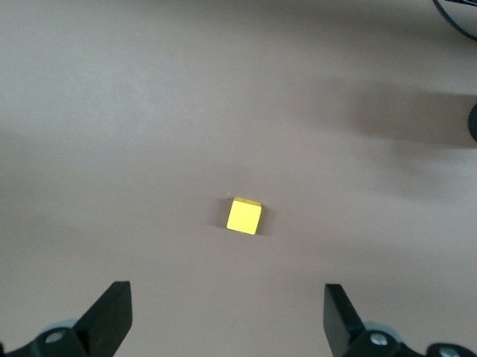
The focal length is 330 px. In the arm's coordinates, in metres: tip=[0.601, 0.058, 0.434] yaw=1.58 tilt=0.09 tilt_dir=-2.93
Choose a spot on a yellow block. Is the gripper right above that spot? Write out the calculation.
Yellow block: at (245, 211)
Spot straight below the gripper: (248, 201)
Offset right in the image ≈ -0.004 m
Offset up in the image ≈ -0.014 m
Image right, in the arm's axes = (cos(yaw), sin(yaw)) = (cos(1.58), sin(1.58)) = (-0.009, 1.000)
Image up, in the arm's axes = (-sin(yaw), cos(yaw)) = (-1.000, -0.009)
Move = offset right × image right + offset up × image up = -0.004 × (-0.009, 1.000) + (-0.014) × (-1.000, -0.009) = (0.014, -0.004) m
New position = tip + move = (0.601, 0.058) + (0.014, -0.004) = (0.615, 0.054) m
Length of the move = √(0.014² + (-0.004)²) = 0.015 m
Lined up (within 0.02 m)? 0.015 < 0.02, so yes
